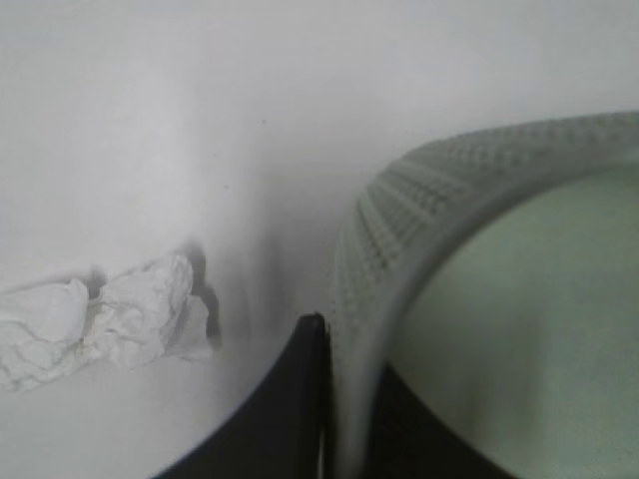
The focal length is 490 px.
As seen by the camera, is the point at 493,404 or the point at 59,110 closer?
the point at 493,404

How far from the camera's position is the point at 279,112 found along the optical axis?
21.2 cm

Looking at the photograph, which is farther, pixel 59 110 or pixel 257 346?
pixel 257 346

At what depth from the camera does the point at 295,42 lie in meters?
0.210

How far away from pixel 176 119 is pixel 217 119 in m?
0.017

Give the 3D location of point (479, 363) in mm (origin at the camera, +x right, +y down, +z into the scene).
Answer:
(50, 45, 158)

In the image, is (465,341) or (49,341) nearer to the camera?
(465,341)

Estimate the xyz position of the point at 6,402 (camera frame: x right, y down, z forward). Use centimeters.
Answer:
(-13.2, 7.4, 20.6)

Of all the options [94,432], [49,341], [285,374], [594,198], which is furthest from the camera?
[94,432]

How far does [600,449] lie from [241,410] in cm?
14.7

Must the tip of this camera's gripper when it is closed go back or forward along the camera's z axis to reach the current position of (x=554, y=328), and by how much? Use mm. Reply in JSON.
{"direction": "forward", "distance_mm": 39}

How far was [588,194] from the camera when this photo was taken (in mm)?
150

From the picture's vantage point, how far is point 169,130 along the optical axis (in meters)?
0.205

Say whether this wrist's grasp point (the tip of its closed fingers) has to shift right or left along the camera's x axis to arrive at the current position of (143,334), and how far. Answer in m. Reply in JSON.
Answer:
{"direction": "left", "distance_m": 0.070}

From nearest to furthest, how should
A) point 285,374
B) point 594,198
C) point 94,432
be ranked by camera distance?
point 285,374, point 594,198, point 94,432

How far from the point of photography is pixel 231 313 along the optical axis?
218 millimetres

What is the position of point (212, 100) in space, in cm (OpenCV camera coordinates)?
(-4.7, -5.2, 20.7)

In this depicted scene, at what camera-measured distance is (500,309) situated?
0.157 metres

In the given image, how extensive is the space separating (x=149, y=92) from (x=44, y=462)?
164 millimetres

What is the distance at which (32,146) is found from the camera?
0.646ft

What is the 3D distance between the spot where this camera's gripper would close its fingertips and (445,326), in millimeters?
51

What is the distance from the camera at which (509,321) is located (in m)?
0.157

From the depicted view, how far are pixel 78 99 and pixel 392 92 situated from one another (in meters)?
0.131

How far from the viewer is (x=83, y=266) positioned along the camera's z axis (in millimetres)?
205

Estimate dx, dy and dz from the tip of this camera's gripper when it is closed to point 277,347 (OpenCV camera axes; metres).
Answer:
(-0.023, 0.024, 0.103)

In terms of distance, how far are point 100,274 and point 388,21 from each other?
165 mm

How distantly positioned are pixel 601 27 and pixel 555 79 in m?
0.034
